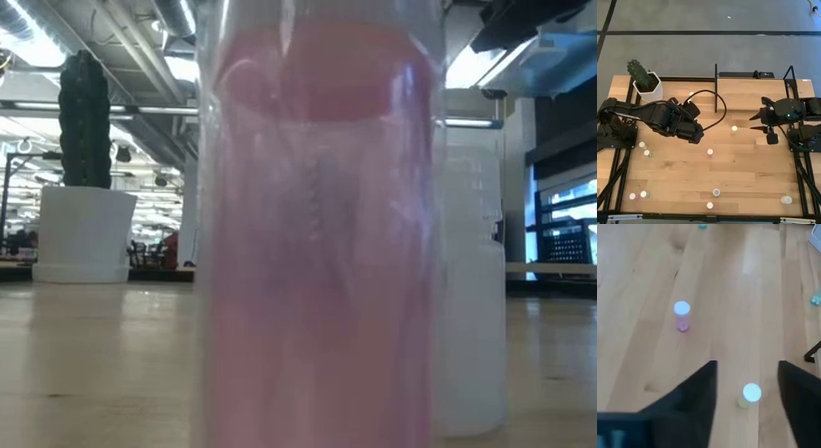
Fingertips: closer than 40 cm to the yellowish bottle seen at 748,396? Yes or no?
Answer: yes
